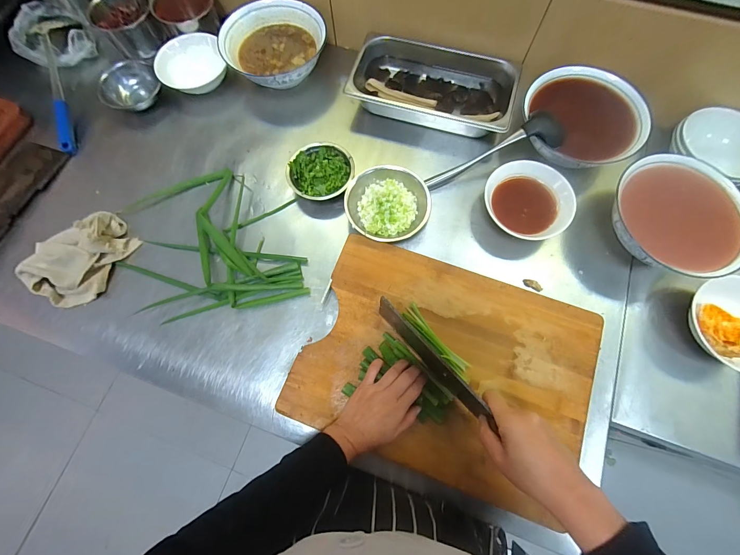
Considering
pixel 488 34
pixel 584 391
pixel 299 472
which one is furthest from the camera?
pixel 488 34

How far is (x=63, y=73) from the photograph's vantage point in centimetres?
71.3

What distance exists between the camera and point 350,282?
542 millimetres

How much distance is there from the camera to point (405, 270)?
55.1 centimetres

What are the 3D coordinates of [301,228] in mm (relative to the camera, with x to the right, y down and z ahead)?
(-130, -93, 606)

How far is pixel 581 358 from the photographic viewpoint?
1.665ft

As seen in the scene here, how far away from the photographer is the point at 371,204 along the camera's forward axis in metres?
0.58

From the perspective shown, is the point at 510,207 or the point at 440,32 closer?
the point at 510,207

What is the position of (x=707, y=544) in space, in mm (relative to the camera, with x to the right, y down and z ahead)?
(1083, 857, 1001)

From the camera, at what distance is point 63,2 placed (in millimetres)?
728

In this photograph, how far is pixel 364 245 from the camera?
564 mm

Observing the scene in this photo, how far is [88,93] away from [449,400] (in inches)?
39.14

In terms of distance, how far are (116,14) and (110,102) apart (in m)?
0.22

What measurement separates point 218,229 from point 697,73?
92.2cm

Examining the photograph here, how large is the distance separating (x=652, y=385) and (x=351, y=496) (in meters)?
0.52

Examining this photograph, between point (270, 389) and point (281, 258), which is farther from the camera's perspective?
point (281, 258)

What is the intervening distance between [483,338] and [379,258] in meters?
0.22

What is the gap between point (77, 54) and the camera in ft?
2.36

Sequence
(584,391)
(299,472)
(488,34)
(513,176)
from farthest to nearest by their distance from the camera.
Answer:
1. (488,34)
2. (513,176)
3. (584,391)
4. (299,472)

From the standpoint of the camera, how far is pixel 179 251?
585 millimetres

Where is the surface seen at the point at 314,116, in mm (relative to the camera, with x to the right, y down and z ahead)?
(-123, -356, 705)

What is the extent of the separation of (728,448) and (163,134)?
1168 millimetres

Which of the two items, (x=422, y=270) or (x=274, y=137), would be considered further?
(x=274, y=137)
